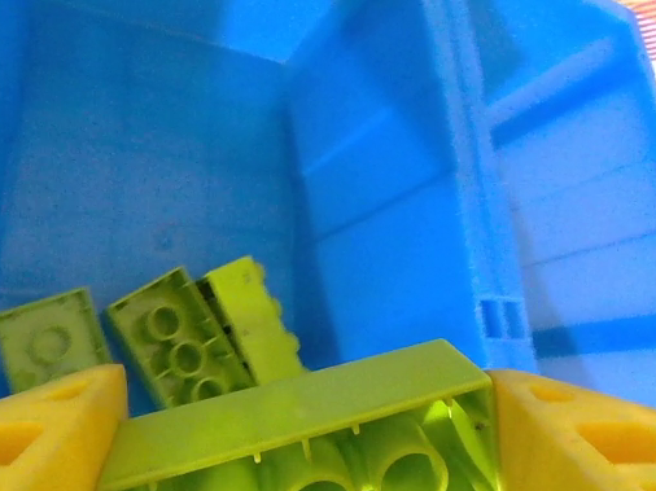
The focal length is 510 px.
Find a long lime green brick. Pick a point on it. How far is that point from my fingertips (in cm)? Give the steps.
Where the fingertips would meet: pixel (306, 398), depth ~ 9.3 cm
Long lime green brick: pixel (389, 432), depth ~ 8.2 cm
Forward = object depth - fingertip depth = 8.2 - 9.3 = -1.1 cm
Right of the fingertips ~ 1.3 cm
Down from the fingertips ~ 0.1 cm
Straight-line distance = sqrt(forward**2 + right**2 + down**2) = sqrt((-1.1)**2 + 1.3**2 + 0.1**2) = 1.7 cm
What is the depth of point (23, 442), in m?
0.068
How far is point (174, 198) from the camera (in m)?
0.231
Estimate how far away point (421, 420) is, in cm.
8.6
